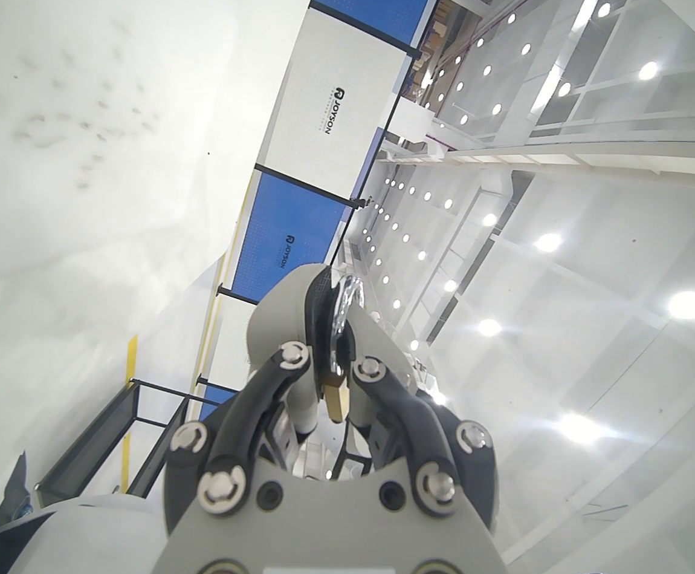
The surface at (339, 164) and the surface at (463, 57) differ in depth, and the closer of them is the surface at (339, 164).
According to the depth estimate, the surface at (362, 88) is 2.60 meters from the camera.
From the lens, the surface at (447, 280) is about 6.50 meters away.
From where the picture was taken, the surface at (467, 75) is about 6.71 meters away.
